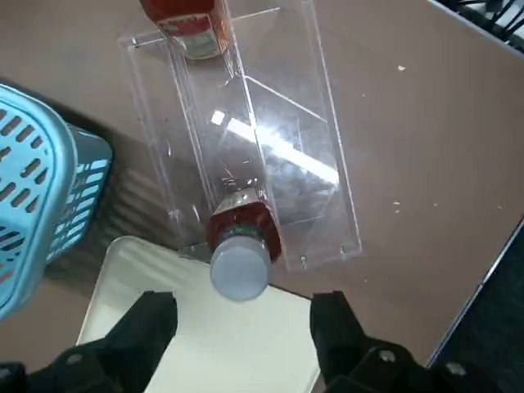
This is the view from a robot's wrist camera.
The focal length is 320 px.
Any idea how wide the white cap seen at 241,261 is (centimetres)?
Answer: I'd put it at 4 cm.
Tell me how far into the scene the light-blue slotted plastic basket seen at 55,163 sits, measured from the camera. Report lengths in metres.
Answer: Depth: 0.29 m.
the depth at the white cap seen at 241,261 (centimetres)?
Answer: Close to 20 cm.
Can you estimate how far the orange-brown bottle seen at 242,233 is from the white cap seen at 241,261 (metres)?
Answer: Roughly 0.03 m in a straight line.
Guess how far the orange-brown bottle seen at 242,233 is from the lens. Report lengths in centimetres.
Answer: The orange-brown bottle seen at 242,233 sits about 23 cm away.
